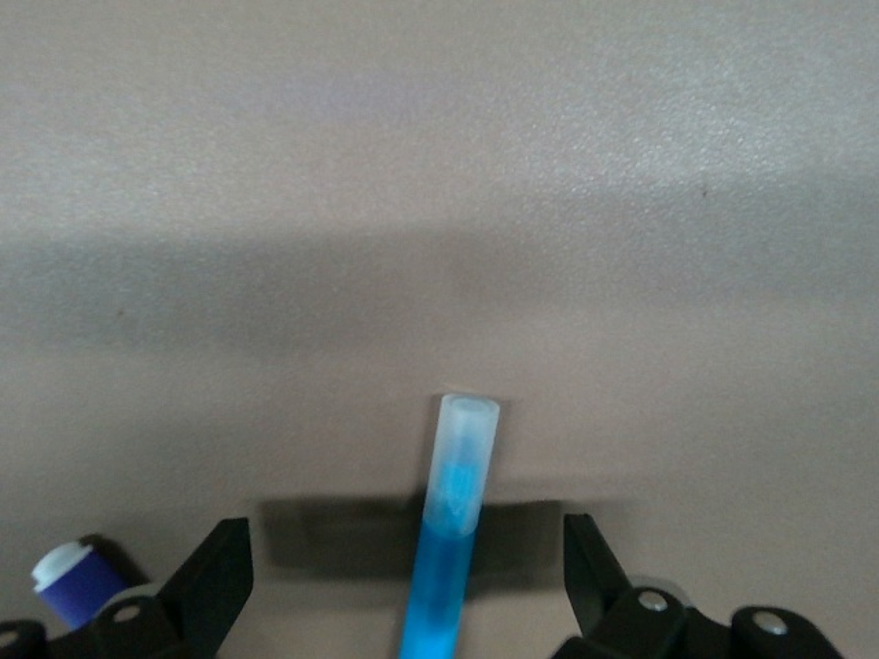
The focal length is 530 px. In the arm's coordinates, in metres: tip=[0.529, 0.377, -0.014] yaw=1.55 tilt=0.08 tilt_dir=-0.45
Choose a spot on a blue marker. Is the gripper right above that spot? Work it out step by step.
Blue marker: pixel (448, 548)
Going straight down, the gripper lands at: (407, 525)
Offset right in the picture ≈ 0.013 m
Offset up in the picture ≈ 0.007 m (as if seen from straight overhead; perspective puts the point's pixel below the landing spot)
Picture right, in the arm's axes = (cos(yaw), sin(yaw)) = (cos(1.55), sin(1.55)) = (0.021, 1.000)
Picture up, in the arm's axes = (-sin(yaw), cos(yaw)) = (-1.000, 0.021)
Move = offset right × picture right + offset up × picture up = 0.013 × (0.021, 1.000) + 0.007 × (-1.000, 0.021) = (-0.007, 0.013) m
Target = tip + move = (0.529, 0.377) + (-0.007, 0.013) = (0.522, 0.390) m
Length of the move = √((-0.007)² + 0.013²) = 0.015 m
Lined up (within 0.02 m)? 0.015 < 0.02, so yes
